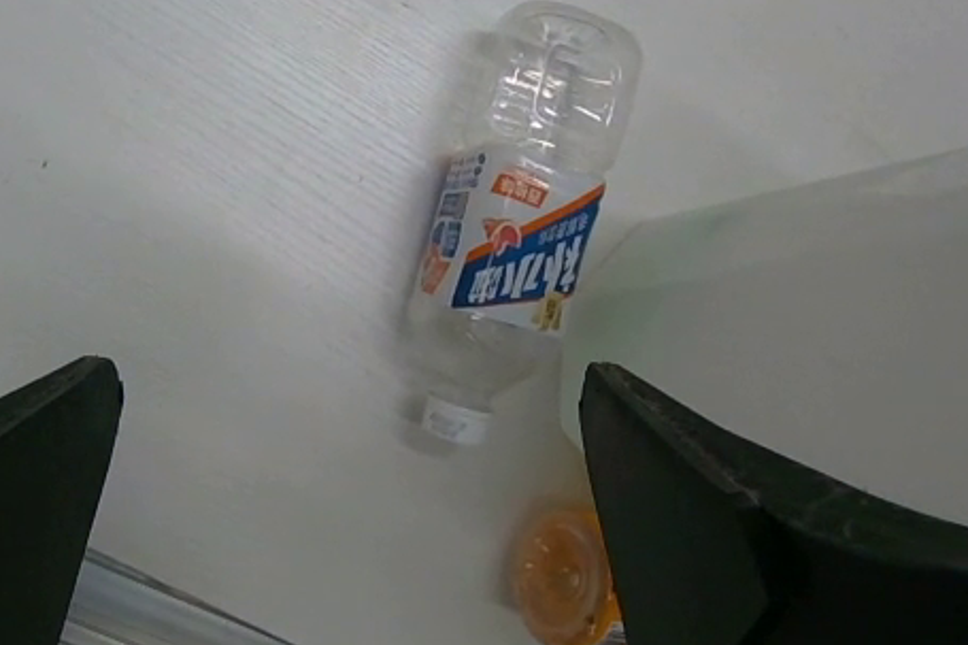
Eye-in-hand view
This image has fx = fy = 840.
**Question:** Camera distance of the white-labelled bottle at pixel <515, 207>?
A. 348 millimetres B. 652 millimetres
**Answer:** A

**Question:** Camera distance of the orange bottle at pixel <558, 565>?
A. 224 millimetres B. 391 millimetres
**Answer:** B

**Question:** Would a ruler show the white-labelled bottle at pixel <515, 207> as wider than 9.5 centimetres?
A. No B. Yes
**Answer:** A

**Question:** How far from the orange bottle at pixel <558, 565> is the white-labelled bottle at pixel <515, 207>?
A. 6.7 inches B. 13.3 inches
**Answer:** A

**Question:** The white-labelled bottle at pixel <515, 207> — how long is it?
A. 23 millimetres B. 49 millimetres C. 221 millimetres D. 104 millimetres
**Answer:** C

